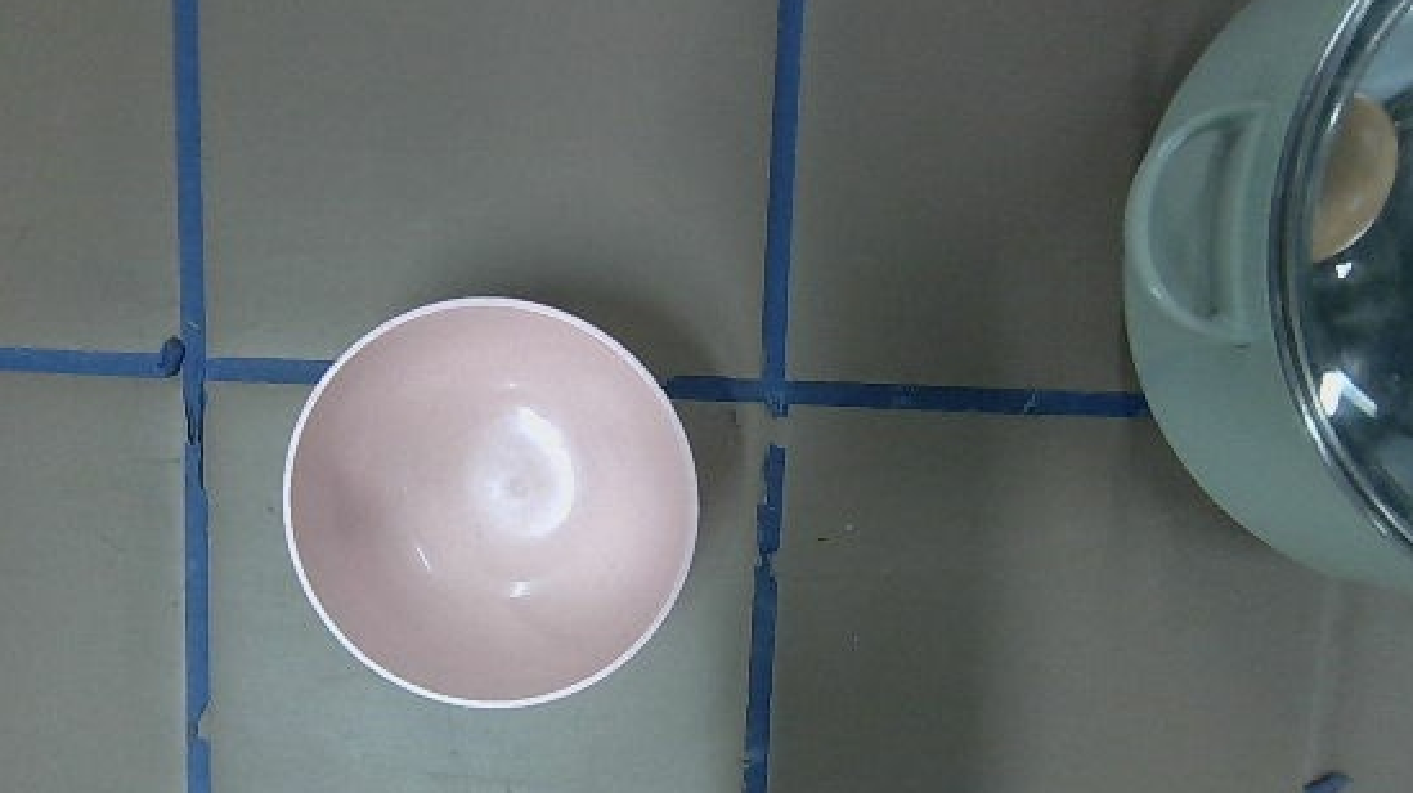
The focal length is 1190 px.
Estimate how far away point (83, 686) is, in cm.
50.9
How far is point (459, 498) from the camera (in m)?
0.490
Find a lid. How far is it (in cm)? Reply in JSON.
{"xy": [1378, 281], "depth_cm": 44.5}
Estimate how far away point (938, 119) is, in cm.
47.0
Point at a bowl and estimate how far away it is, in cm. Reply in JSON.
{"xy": [490, 490], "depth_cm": 49.0}
